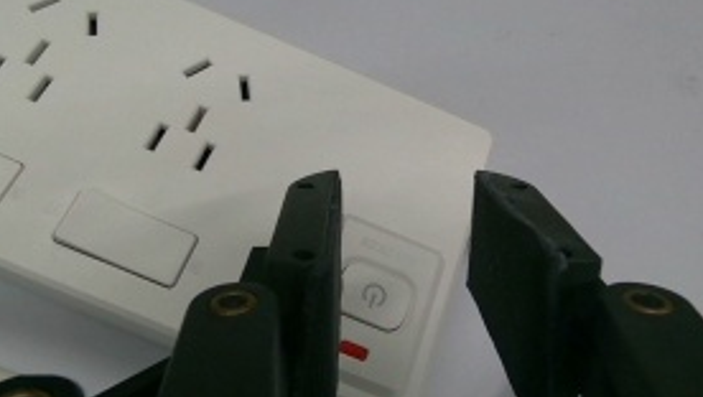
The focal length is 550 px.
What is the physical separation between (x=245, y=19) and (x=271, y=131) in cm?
6.4

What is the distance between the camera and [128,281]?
12.7 cm

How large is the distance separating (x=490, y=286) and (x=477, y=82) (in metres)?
0.12

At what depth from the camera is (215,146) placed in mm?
144

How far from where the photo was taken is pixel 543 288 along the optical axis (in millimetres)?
80

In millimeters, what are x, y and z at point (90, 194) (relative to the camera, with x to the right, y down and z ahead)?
(-62, -1, 132)

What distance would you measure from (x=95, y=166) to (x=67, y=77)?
0.089 ft

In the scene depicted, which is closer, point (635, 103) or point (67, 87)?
point (67, 87)

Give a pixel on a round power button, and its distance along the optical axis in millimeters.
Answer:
(378,291), 133 millimeters

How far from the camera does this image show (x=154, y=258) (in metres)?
0.13

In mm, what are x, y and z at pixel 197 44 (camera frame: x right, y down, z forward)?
(-42, -42, 155)

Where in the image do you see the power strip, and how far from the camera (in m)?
(82, 110), 0.142 m

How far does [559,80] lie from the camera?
0.21 m

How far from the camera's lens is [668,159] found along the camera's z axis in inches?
7.85

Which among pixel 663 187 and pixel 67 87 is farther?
pixel 663 187

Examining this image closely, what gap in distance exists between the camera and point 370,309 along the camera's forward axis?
5.14 inches

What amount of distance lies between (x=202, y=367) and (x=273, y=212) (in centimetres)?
7.8

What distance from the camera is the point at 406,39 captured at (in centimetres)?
20.1

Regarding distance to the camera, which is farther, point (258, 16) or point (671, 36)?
point (671, 36)
